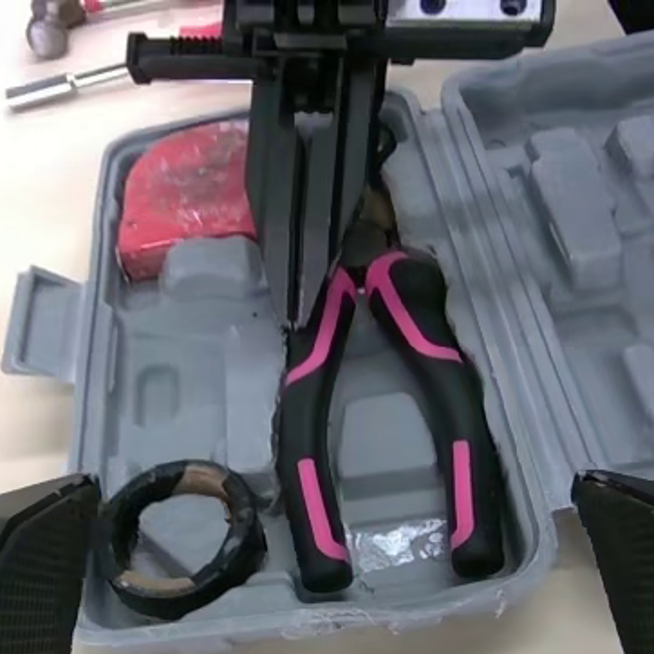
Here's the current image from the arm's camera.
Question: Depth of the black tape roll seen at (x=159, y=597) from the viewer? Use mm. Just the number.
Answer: 169

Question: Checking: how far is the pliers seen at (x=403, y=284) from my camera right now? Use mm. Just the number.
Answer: 209

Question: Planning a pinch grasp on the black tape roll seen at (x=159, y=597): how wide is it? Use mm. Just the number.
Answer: 42

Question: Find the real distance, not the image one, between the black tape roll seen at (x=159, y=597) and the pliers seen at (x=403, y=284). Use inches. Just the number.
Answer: 4.4

